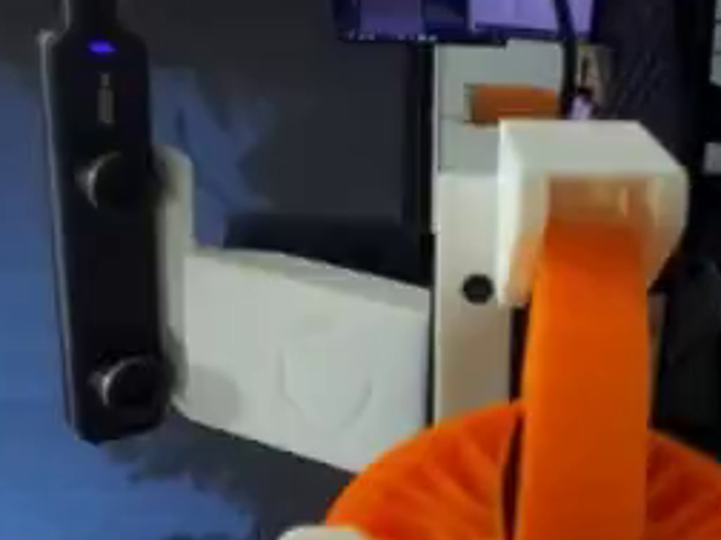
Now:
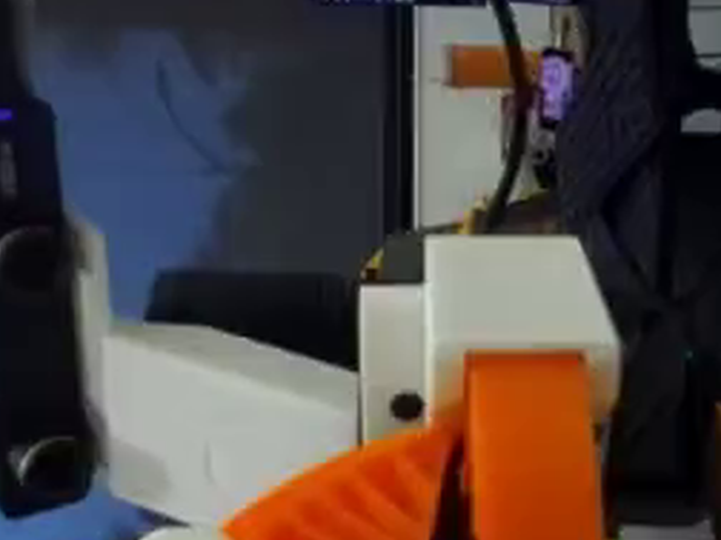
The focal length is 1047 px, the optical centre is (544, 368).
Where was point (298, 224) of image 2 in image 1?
hidden
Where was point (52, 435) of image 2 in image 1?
[133, 356]
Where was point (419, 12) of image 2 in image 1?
[439, 53]
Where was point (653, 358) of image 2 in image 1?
[695, 299]
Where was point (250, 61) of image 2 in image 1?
[275, 97]
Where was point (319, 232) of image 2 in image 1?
hidden
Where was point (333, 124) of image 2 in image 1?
[354, 159]
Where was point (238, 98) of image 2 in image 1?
[263, 133]
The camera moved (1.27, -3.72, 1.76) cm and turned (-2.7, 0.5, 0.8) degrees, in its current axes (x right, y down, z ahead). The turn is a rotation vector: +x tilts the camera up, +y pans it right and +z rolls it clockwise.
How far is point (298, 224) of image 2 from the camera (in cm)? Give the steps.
In image 1: hidden, so can't triangulate
Depth by eye ≈ 222.0 cm
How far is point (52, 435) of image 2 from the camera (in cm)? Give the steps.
In image 1: (133, 356)
Lens distortion: small
Corrected for the turn = (133, 356) rotated by (2.7, -0.5, -0.8) degrees = (121, 312)
Disparity in y = 312 − 435 = -123 px
Pixels from centre = 312 − 368 = -56 px
Depth = (focal length × move down − pixels from centre × move ahead) / disparity = (1047 × (-3.72) − (-56) × 1.76) / (-123) = (-3894.84 − (-98.56)) / (-123) = -3796.28 / (-123) = 30.9 cm
